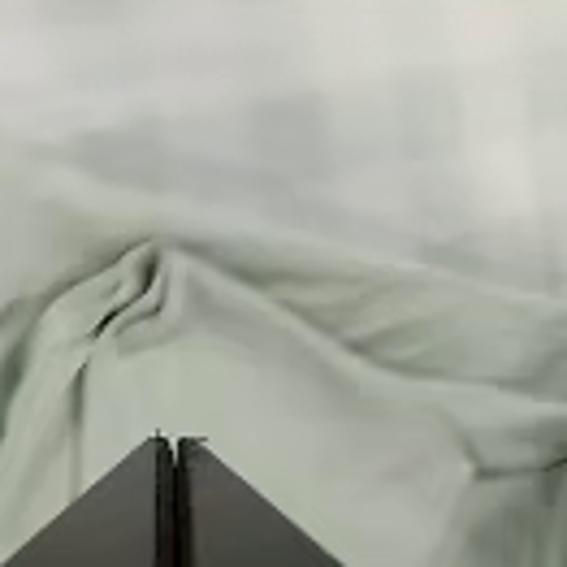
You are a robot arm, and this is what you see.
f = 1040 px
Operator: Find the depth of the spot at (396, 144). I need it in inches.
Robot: Roughly 17.8 in from the viewpoint.
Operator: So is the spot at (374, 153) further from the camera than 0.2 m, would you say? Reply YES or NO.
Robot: YES
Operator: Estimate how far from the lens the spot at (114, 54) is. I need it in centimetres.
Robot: That's 37.7 cm.
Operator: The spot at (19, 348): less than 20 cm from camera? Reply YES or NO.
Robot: NO
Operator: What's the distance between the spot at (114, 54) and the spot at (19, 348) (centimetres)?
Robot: About 11.3 cm.
